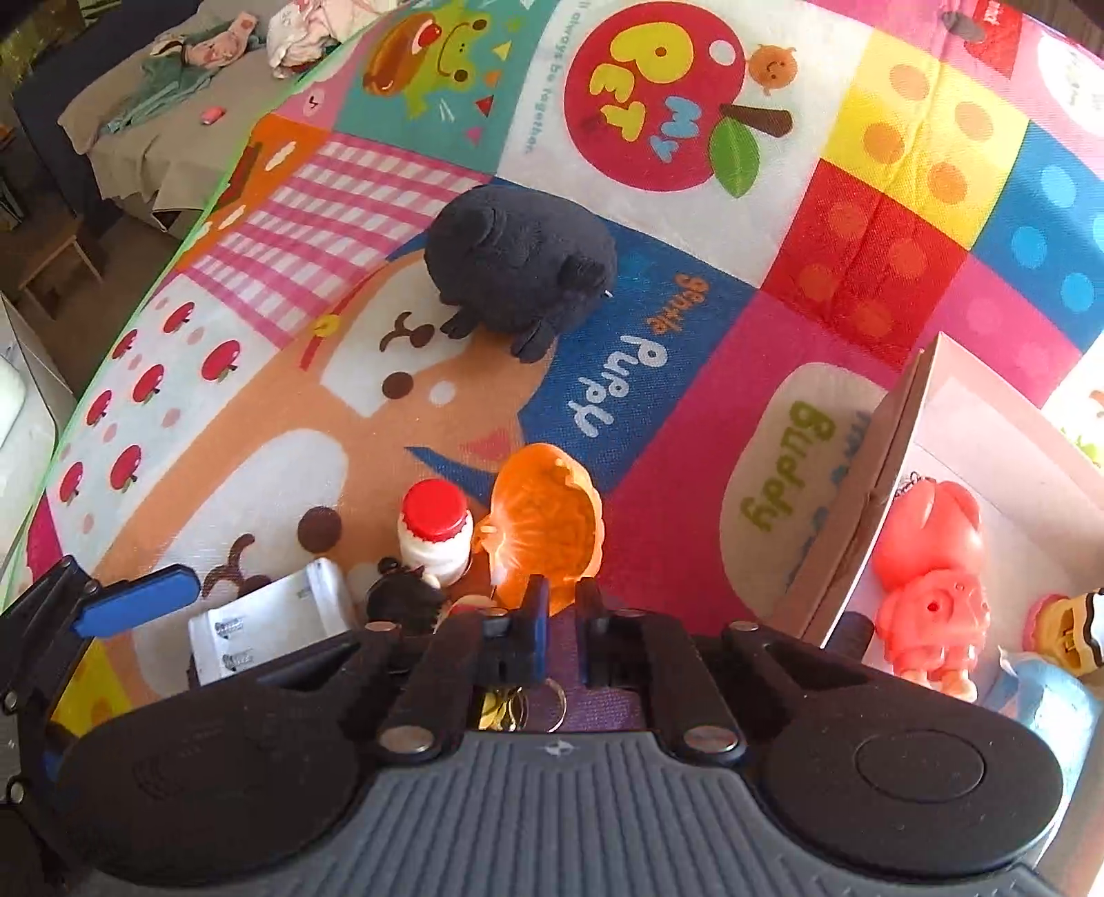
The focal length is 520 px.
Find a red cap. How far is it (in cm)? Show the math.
Location: (435, 509)
Endpoints: (401, 510), (467, 510)
Size in pixels = 467 - 401 = 66 px
True size ≈ 2.2 cm
Distance = focal length × true size / size in pixels = 520 × 2.2 / 66 = 17.3 cm
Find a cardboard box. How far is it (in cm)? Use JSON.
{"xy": [952, 421], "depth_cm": 19.1}
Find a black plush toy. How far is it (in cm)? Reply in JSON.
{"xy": [526, 263], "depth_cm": 20.5}
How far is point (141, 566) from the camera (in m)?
0.199
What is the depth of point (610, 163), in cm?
28.5
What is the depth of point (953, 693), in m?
0.128
